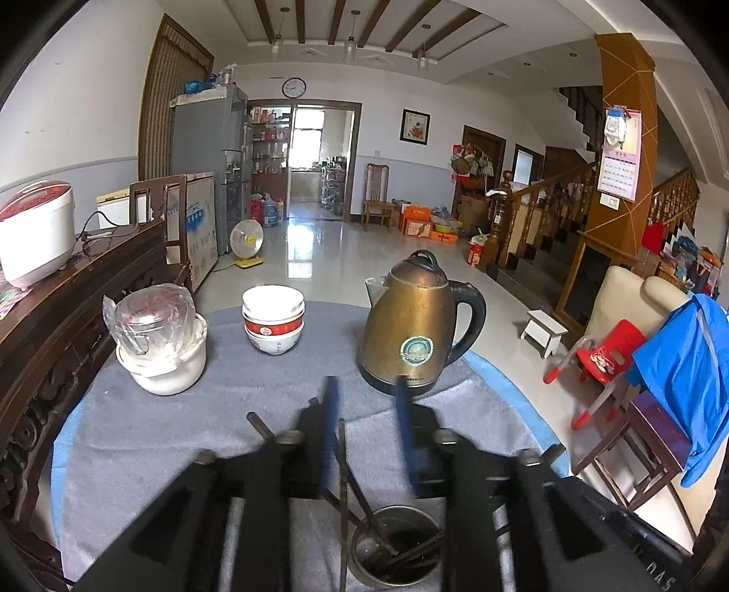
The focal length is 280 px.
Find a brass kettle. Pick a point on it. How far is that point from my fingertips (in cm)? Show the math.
Where the fingertips would meet: at (363, 385), depth ≈ 13.1 cm
Brass kettle: at (411, 319), depth ≈ 41.1 cm
Forward = object depth - fingertip depth = 41.1 - 13.1 = 28.0 cm
Right of the fingertips ≈ 7.0 cm
Down from the fingertips ≈ -2.4 cm
Straight-line distance = sqrt(forward^2 + right^2 + down^2) = sqrt(28.0^2 + 7.0^2 + (-2.4)^2) = 29.0 cm
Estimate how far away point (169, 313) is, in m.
0.34
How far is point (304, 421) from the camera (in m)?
0.09
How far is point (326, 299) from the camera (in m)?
2.06
